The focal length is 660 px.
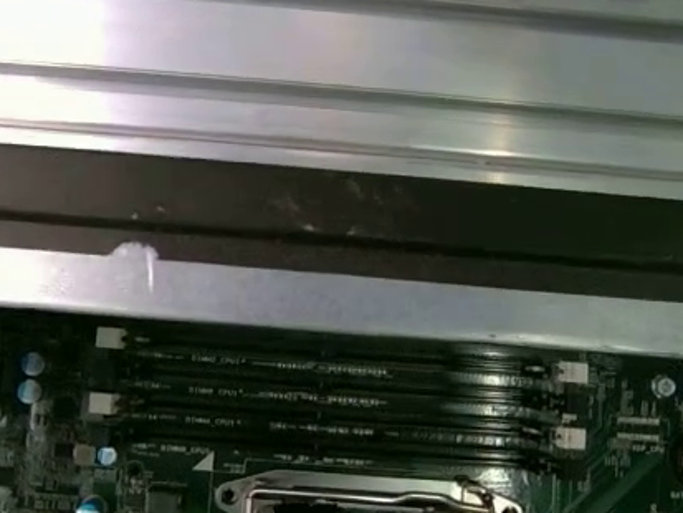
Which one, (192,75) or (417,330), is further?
(192,75)

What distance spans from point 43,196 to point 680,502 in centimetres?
23.8

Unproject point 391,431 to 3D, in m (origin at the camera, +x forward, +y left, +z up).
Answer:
(0.221, -0.016, -0.058)

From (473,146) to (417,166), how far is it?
2.4cm

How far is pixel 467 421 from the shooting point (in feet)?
0.735

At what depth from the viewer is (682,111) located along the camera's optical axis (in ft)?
0.914

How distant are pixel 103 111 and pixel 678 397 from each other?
0.766 feet

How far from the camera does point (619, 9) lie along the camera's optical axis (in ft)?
0.912

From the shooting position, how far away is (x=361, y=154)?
0.858ft

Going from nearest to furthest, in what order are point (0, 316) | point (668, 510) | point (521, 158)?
point (0, 316)
point (668, 510)
point (521, 158)

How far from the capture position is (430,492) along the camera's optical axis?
0.718 ft

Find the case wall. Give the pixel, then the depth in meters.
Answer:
(242, 287), 0.074 meters

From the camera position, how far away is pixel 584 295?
7.8 cm

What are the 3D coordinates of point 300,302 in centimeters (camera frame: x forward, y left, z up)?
(7.4, 0.5, -0.5)

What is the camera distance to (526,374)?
22.7cm

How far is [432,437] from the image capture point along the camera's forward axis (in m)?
0.222

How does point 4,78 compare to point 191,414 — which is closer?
point 191,414
